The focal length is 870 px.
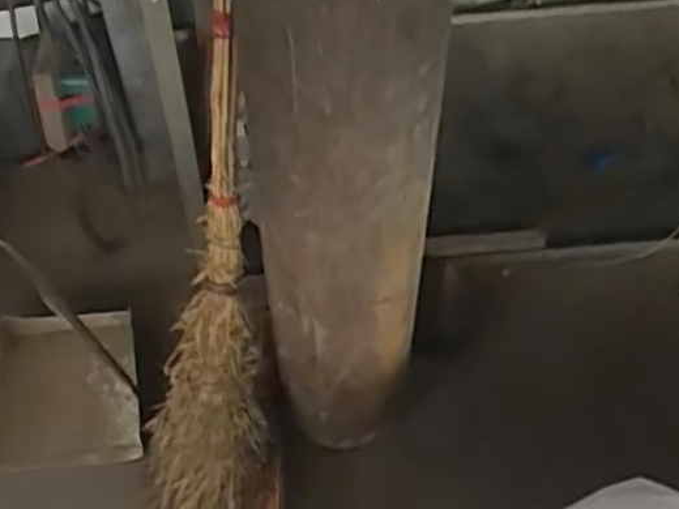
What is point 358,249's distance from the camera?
3.328 ft

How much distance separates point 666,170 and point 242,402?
40.06 inches

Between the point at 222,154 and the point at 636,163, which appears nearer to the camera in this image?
the point at 222,154

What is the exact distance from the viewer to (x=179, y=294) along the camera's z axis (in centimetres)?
143.5

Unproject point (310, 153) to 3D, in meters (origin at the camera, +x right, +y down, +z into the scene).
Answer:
(-0.031, -0.105, 0.895)

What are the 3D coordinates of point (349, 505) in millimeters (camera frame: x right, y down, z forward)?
(17, 484, 1707)

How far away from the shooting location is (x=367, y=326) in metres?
1.151

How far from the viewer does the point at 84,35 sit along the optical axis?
152.0 centimetres

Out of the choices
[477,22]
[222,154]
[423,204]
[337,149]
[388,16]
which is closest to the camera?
[388,16]

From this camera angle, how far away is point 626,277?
65.16 inches

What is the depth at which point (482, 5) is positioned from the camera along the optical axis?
207.0cm

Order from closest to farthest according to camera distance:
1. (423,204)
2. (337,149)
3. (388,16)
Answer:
(388,16), (337,149), (423,204)

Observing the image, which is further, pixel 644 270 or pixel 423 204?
pixel 644 270

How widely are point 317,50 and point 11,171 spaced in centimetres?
119.5

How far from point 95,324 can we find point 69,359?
0.250ft

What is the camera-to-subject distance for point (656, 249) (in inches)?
65.45

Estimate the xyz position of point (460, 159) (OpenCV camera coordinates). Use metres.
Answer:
(0.233, -0.184, 1.690)

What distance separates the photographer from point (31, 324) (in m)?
1.538

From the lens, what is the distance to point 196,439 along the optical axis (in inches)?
53.65

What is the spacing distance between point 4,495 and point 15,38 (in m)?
0.841

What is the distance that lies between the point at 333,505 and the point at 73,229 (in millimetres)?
766

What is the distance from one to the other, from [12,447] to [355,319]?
0.713 meters

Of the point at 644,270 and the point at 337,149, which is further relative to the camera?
the point at 644,270
